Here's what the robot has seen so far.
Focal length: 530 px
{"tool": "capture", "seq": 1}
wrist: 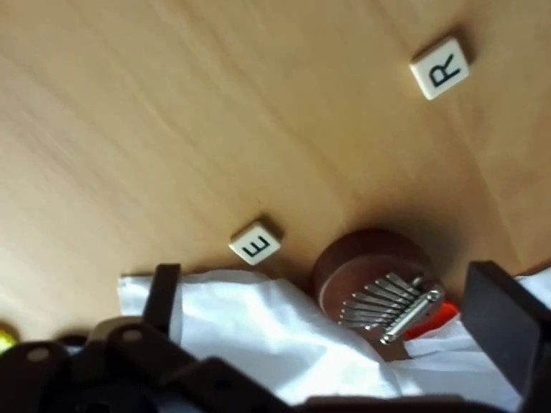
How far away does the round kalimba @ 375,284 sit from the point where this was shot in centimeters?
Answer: 24.7
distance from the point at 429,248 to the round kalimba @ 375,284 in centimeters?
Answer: 4.3
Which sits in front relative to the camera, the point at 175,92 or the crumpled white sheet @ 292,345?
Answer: point at 175,92
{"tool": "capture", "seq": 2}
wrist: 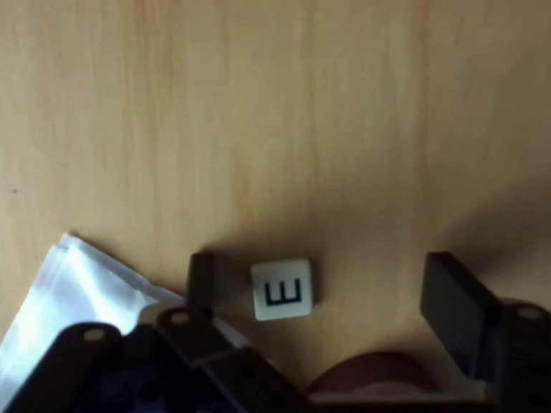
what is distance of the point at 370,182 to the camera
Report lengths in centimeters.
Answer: 16.4
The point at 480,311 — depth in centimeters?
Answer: 13.4
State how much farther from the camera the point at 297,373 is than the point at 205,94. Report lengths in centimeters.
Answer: 2.9
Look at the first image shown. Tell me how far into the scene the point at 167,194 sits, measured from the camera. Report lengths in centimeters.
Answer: 22.3
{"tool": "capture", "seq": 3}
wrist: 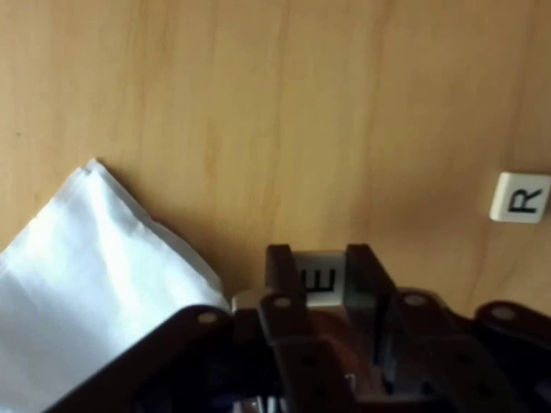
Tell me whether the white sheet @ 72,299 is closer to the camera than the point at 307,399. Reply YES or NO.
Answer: NO.
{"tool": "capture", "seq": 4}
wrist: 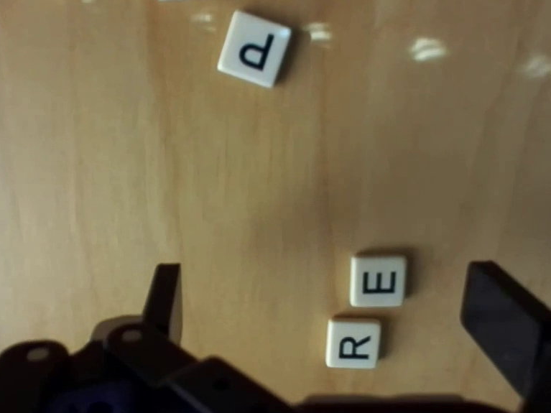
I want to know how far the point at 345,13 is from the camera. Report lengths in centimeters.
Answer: 16.8
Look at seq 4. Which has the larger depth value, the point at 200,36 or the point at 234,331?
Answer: point at 234,331
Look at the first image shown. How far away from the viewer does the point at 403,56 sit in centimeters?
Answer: 20.9
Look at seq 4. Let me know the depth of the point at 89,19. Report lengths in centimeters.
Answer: 16.4
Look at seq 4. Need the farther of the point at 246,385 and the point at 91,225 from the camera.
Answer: point at 91,225
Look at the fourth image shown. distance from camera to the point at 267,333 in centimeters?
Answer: 19.4
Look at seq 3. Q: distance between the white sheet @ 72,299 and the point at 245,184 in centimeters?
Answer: 7.7
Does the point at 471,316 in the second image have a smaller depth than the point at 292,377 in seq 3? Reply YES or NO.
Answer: NO.
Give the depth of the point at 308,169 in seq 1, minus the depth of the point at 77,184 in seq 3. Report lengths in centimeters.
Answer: 5.0
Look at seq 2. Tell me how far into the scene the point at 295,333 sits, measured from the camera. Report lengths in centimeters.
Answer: 17.4
